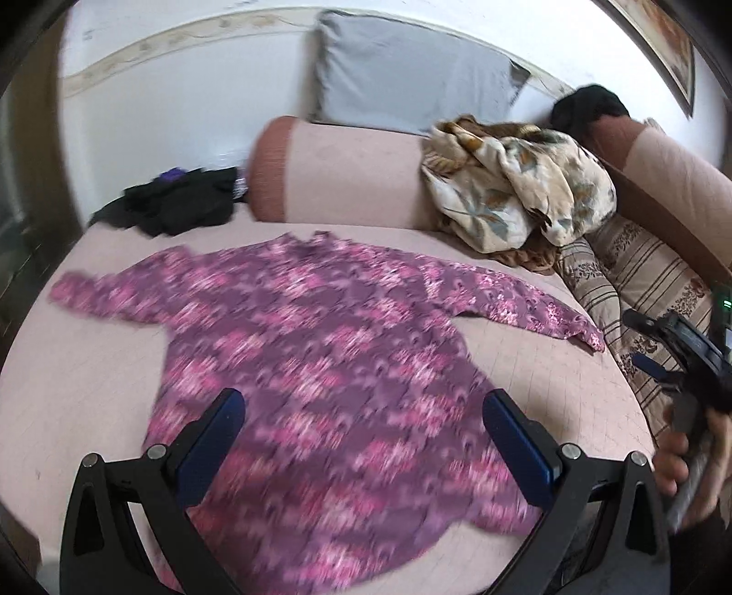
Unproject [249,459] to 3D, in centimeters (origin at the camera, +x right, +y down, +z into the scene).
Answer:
(-12.0, 16.0, 24.6)

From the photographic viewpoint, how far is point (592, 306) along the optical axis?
52.5 centimetres

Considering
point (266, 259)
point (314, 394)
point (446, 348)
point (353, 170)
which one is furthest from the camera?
point (353, 170)

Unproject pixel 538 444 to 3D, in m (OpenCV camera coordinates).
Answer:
(0.053, 0.042, 0.066)

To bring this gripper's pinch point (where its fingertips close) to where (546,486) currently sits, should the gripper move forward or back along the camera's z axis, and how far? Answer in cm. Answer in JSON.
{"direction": "back", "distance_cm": 7.7}

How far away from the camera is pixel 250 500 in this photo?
20.6 cm

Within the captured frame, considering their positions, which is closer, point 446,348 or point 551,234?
point 446,348

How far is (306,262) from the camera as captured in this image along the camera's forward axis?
0.487 meters

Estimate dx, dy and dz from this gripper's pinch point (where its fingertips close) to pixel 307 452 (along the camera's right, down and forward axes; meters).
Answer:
(-0.059, 0.115, 0.128)

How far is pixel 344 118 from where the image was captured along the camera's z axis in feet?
2.049

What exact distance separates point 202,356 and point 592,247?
986mm

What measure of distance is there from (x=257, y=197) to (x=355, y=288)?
38.0 cm

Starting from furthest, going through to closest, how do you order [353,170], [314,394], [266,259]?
[353,170] → [266,259] → [314,394]

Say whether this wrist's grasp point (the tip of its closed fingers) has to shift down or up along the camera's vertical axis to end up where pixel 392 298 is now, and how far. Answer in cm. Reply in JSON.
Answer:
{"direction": "up", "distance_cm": 4.9}

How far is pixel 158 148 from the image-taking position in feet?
2.176

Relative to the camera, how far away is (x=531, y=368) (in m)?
0.406

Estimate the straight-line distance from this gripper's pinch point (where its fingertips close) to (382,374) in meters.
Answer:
0.235

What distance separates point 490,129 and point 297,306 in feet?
2.280

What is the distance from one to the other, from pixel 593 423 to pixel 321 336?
18.75 inches

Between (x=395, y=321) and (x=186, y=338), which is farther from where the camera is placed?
(x=395, y=321)

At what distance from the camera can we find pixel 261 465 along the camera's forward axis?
243 millimetres

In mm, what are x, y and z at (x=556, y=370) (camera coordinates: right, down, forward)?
(341, 112, 405)

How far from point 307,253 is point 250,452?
1.167 ft

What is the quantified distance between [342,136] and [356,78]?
18.1 centimetres

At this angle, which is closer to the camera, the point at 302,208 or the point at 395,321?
the point at 395,321

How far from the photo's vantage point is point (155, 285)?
0.396 metres

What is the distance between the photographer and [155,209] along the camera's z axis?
19.63 inches
